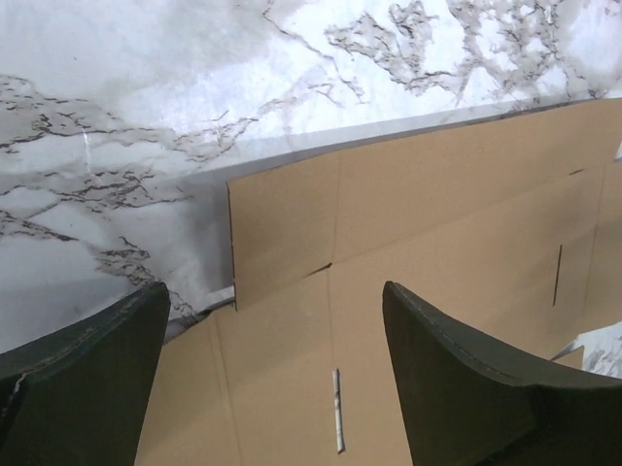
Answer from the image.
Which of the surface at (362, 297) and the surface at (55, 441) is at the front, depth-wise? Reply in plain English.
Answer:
The surface at (362, 297) and the surface at (55, 441) differ in depth, and the closer of them is the surface at (55, 441).
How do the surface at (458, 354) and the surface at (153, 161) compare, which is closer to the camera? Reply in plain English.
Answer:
From the camera's viewpoint, the closer of the surface at (458, 354) and the surface at (153, 161) is the surface at (458, 354).
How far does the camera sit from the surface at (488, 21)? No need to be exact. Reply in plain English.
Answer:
The depth of the surface at (488, 21) is 250 millimeters.
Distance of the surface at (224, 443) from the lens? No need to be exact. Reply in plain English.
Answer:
From where the picture was taken, the surface at (224, 443) is about 195 millimeters away.
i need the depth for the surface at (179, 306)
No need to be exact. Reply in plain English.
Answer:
The camera sees the surface at (179, 306) at a depth of 168 millimeters.
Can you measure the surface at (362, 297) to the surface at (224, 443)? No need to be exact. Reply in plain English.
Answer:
Measured point to point, the surface at (362, 297) and the surface at (224, 443) are 101 millimeters apart.
